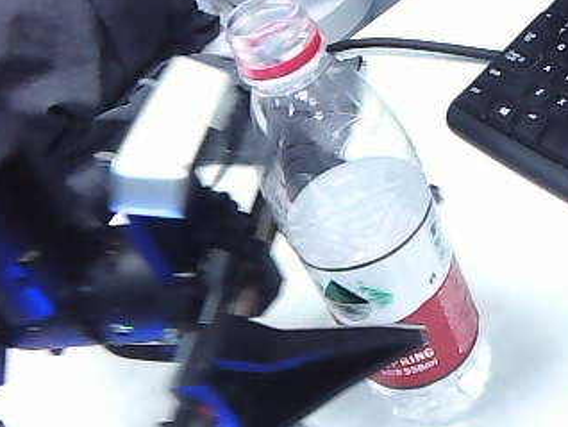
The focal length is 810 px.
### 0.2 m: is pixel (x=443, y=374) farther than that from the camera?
Yep.

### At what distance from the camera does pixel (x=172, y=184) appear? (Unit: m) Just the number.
0.296

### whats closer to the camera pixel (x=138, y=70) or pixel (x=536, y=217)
pixel (x=536, y=217)

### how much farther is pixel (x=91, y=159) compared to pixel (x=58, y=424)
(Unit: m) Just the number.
0.094

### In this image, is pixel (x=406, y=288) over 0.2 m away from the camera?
Yep.

